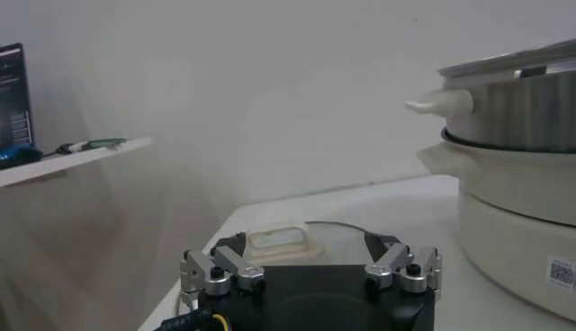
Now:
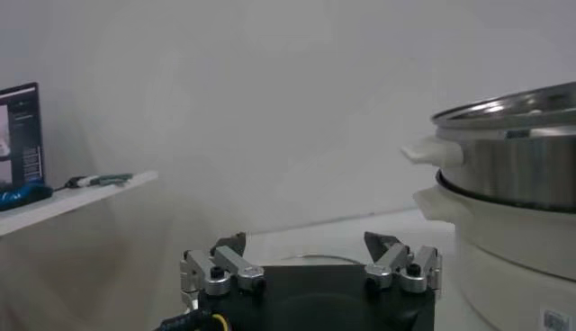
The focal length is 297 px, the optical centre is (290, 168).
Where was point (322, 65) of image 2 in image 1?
[323, 26]
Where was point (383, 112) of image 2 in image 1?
[385, 77]
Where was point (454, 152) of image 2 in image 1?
[463, 99]
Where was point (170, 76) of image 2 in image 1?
[163, 39]
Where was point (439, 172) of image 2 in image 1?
[445, 129]
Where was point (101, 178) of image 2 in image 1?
[92, 141]
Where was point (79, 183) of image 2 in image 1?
[70, 148]
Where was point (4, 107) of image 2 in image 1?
out of view
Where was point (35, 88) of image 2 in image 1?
[20, 50]
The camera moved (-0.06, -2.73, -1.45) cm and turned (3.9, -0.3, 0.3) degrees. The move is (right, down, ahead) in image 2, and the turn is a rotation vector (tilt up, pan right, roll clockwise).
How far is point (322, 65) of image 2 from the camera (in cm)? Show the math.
Match in image 1: (323, 26)
Lens distortion: small
Without the rotation = (323, 26) rotated by (-3.9, 0.3, -0.3) degrees = (323, 50)
Parallax in y = 50 - 65 = -15 px
Pixels from centre = 50 - 168 = -118 px
Depth = (focal length · move down - pixels from centre · move ahead) / parallax = (297 · (-2.73) - (-118) · (-1.45)) / (-15) = (-810.81 - 171.1) / (-15) = -981.91 / (-15) = 65.5 cm
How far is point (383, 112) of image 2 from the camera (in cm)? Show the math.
Match in image 1: (385, 77)
Lens distortion: small
Without the rotation = (385, 77) rotated by (-3.9, 0.3, -0.3) degrees = (385, 98)
Parallax in y = 98 - 112 = -14 px
Pixels from centre = 98 - 168 = -70 px
Depth = (focal length · move down - pixels from centre · move ahead) / parallax = (297 · (-2.73) - (-70) · (-1.45)) / (-14) = (-810.81 - 101.5) / (-14) = -912.31 / (-14) = 65.2 cm
